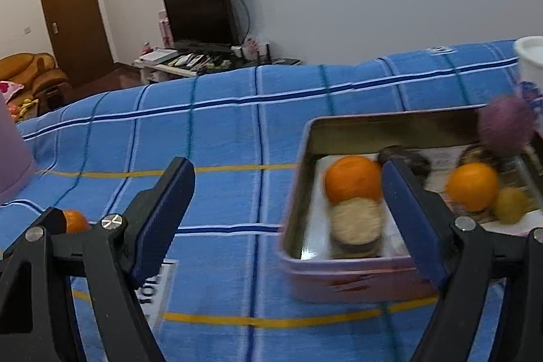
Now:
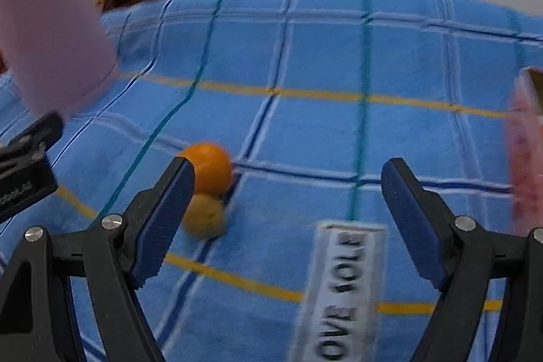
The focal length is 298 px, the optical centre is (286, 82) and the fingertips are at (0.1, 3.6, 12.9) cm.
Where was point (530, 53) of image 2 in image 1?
[340, 101]
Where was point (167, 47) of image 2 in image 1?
[63, 147]
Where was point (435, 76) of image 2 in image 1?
[246, 143]
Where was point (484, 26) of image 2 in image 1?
[291, 90]
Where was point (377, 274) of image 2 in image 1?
[166, 292]
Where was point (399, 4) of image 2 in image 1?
[216, 90]
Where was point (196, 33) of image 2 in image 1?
[80, 135]
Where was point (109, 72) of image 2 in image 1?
[26, 169]
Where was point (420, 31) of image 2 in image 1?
[234, 108]
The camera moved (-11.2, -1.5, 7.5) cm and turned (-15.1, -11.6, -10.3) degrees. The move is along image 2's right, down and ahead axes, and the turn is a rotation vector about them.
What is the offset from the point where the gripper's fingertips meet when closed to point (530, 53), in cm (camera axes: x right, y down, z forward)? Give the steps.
Same point in image 1: (340, 101)
Lens distortion: too large to triangulate
Depth ≈ 21.4 cm
Right of the camera ≈ 23.5 cm
Down from the camera ≈ -2.9 cm
From the fingertips = (right, down, depth) - fingertips = (23.5, -2.9, 21.4) - (0.1, 3.6, 12.9) = (23.4, -6.5, 8.5) cm
Between the fingers? no
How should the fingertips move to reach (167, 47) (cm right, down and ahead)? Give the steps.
Same point in image 1: (63, 147)
Lens distortion: too large to triangulate
Depth ≈ 31.3 cm
Right of the camera ≈ -13.3 cm
Down from the camera ≈ -4.0 cm
From the fingertips = (right, down, depth) - fingertips = (-13.3, -4.0, 31.3) - (0.1, 3.6, 12.9) = (-13.4, -7.6, 18.4) cm
Between the fingers? no
